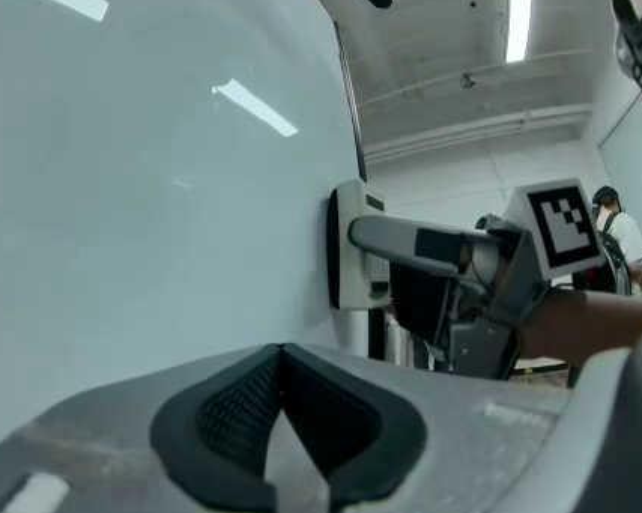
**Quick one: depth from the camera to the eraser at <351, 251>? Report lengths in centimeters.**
approx. 19.0 centimeters

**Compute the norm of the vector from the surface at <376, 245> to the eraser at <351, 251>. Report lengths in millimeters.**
approx. 25 millimeters

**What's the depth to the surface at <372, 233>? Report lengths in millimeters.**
approx. 174 millimeters

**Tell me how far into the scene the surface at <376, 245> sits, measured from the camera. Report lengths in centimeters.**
approx. 17.1 centimeters

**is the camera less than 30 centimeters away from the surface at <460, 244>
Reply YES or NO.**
YES

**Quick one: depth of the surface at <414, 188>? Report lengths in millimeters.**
approx. 2902 millimeters

